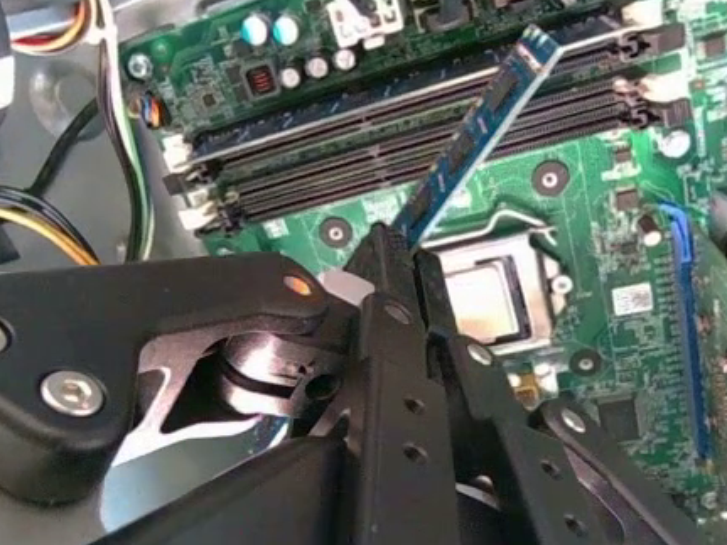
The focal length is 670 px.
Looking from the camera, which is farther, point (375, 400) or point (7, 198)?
point (7, 198)

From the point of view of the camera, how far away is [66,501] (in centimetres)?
7.2

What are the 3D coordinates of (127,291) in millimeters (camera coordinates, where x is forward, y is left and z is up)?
(93, 33, -3)

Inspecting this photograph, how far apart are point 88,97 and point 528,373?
0.19 metres

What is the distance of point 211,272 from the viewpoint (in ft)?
0.35

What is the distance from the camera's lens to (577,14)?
19.3 centimetres

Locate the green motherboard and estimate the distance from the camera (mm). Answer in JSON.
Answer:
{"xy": [601, 201], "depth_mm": 224}

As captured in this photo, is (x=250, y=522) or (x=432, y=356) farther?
(x=432, y=356)

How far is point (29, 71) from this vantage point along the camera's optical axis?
237 millimetres

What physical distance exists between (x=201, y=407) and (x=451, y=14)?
121 mm

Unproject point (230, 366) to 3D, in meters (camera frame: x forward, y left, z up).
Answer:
(0.113, 0.023, -0.016)

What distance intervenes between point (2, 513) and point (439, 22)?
155mm

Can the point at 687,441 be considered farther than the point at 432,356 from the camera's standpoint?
Yes

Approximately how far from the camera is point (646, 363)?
0.820ft

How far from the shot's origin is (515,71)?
0.500 ft

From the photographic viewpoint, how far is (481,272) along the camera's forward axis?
0.771 ft

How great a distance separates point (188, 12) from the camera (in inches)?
8.68

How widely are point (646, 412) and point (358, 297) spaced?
0.578 feet
